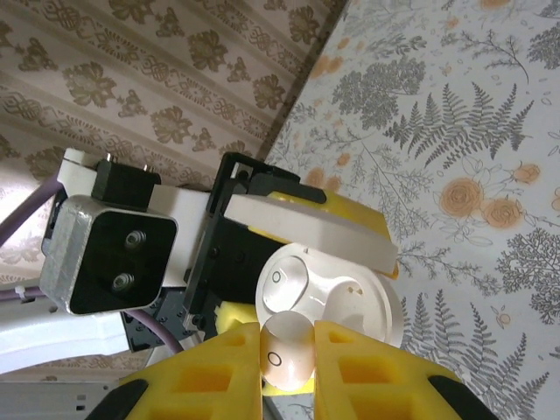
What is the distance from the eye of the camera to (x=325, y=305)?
114 mm

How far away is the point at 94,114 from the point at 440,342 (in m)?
0.56

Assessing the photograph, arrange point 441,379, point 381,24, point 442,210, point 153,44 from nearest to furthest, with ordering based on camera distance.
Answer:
point 441,379
point 442,210
point 381,24
point 153,44

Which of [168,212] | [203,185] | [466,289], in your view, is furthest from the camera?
[203,185]

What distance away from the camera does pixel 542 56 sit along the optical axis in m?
0.32

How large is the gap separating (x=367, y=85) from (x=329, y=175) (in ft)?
0.46

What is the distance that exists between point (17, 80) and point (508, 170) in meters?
0.62

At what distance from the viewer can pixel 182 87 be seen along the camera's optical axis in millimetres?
583

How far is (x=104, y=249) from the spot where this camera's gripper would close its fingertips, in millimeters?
74

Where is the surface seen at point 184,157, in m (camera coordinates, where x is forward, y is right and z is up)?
(0.629, -0.181, 0.095)

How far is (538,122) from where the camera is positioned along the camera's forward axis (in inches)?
11.87

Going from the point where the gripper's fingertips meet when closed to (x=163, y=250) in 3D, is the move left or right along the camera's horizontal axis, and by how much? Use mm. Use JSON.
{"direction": "left", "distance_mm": 50}

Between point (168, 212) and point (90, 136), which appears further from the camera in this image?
point (90, 136)

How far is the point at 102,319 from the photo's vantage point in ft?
0.81

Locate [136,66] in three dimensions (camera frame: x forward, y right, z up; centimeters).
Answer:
(53.8, -23.3, 22.7)

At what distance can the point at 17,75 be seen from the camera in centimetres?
47.2

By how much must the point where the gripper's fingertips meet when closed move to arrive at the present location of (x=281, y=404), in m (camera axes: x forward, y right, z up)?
(0.325, -0.003, -0.205)

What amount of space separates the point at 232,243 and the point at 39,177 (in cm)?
50.7

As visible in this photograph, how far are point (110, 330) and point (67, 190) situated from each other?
0.15 meters

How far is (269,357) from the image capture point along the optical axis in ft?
0.28

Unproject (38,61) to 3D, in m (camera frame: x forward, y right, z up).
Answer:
(0.477, -0.344, 0.209)

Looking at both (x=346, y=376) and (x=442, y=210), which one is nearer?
(x=346, y=376)

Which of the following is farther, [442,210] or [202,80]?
[202,80]

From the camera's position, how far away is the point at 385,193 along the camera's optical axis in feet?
1.32

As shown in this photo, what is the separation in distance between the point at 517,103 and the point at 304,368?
35.0 cm

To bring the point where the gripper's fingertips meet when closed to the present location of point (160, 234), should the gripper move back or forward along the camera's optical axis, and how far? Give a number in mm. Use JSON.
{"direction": "forward", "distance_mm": 46}

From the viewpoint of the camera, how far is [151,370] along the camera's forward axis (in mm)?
67
